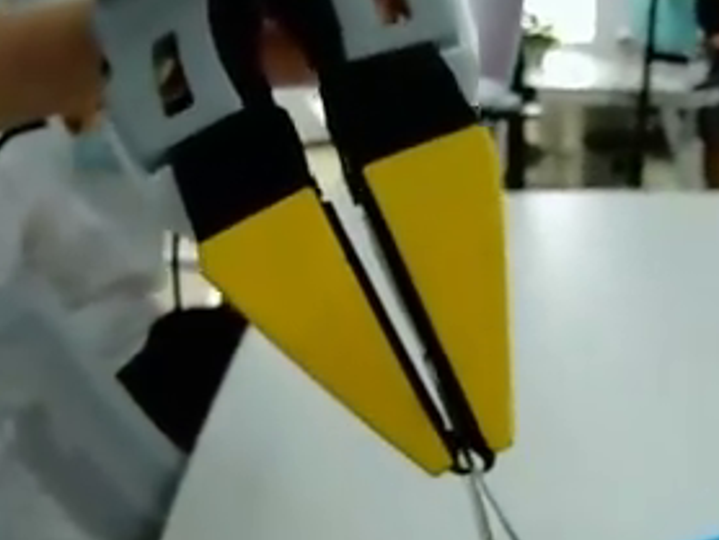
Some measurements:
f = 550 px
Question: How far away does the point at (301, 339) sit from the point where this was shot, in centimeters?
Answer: The point at (301, 339) sits about 7.9 centimeters away.

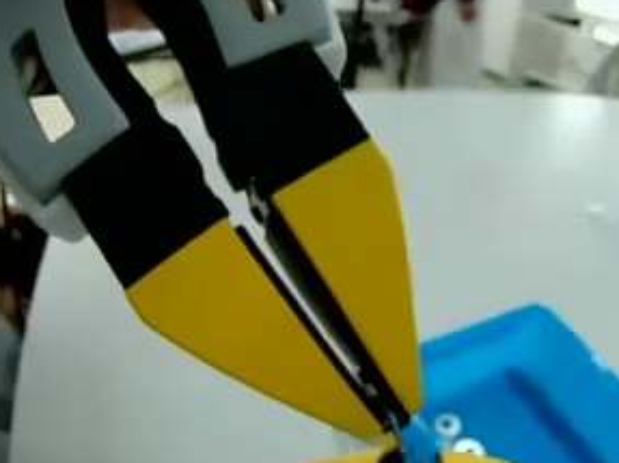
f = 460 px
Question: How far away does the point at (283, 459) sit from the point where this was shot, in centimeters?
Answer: The point at (283, 459) sits about 23.5 centimeters away.

